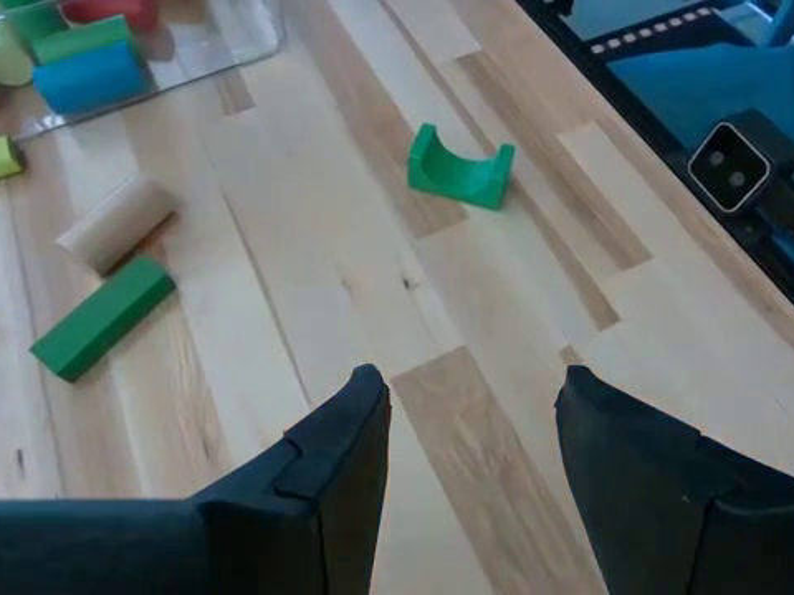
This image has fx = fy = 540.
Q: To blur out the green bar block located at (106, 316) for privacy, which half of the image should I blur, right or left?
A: left
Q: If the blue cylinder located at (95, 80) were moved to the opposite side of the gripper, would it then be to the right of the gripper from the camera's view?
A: yes
